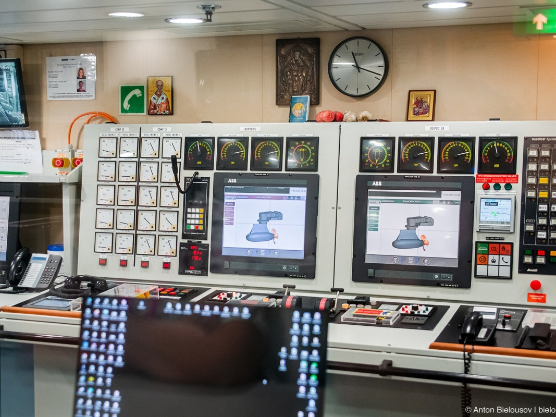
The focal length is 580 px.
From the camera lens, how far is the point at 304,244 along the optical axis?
2648 millimetres

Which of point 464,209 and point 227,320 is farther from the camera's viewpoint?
point 464,209

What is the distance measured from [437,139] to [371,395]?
1.12 meters

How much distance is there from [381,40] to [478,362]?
1.52m

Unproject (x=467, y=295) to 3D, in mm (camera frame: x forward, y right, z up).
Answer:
(2498, 812, -375)

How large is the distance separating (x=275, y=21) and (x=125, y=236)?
4.02ft

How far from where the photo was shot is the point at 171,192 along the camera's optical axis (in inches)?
110

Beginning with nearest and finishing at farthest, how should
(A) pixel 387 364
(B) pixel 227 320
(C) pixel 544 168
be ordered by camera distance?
(B) pixel 227 320
(A) pixel 387 364
(C) pixel 544 168

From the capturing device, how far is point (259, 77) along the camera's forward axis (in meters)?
2.79

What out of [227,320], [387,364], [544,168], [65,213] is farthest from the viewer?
[65,213]

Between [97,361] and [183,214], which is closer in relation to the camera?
[97,361]

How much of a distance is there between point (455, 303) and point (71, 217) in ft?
6.07

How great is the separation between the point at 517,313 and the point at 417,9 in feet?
4.20

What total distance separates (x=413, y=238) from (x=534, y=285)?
1.72ft

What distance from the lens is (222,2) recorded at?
219 centimetres

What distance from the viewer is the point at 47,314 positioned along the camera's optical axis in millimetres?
2372

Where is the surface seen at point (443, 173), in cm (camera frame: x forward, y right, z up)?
(253, 72, 15)

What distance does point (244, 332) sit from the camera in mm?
1148

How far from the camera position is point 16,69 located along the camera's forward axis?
8.07ft

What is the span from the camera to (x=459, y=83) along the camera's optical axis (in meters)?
2.59

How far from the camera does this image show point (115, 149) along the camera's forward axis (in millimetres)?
2858

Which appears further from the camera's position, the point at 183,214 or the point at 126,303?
the point at 183,214

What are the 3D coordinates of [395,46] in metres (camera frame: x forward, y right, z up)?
(2.70, 0.54, 0.75)
